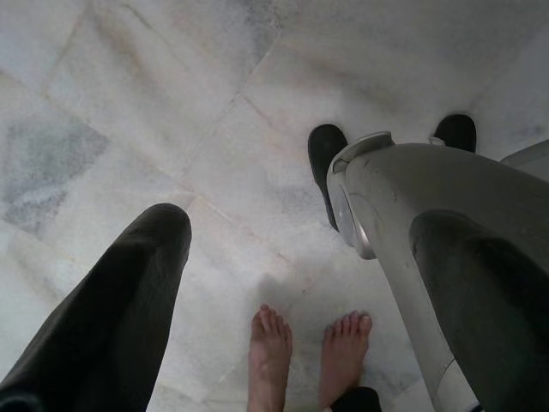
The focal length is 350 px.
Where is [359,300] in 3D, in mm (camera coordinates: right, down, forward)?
(155, 180, 658)

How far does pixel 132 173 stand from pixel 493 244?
618 millimetres

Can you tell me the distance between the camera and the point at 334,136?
1.869 ft

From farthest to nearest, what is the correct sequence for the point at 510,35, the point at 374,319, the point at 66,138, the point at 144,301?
the point at 374,319 → the point at 66,138 → the point at 510,35 → the point at 144,301

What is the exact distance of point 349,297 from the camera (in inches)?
25.86

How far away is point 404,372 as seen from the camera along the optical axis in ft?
2.27

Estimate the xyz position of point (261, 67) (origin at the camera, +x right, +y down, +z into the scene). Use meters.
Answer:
(-0.026, -0.219, 0.557)

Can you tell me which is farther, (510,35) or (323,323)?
(323,323)

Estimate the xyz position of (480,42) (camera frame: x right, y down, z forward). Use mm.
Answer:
(314, -251, 538)

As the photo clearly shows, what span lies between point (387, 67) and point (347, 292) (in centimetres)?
39.6

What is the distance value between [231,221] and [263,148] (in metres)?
0.14

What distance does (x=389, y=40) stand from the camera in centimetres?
54.4

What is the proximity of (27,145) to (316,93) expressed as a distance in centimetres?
50.6

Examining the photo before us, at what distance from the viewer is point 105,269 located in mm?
66

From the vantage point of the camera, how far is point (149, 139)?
1.948 ft

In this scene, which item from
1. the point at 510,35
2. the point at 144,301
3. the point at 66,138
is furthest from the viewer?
the point at 66,138

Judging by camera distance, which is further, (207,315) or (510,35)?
(207,315)

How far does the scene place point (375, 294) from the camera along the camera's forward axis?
0.65 metres

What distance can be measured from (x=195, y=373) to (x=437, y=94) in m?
0.69

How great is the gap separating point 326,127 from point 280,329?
34.1 centimetres

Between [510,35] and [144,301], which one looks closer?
[144,301]

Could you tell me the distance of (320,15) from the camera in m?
0.55

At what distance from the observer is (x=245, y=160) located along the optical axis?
59.7 cm
